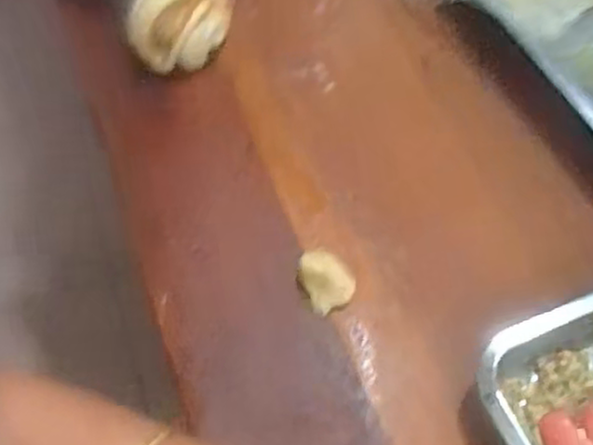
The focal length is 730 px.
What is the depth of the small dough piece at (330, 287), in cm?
53.6
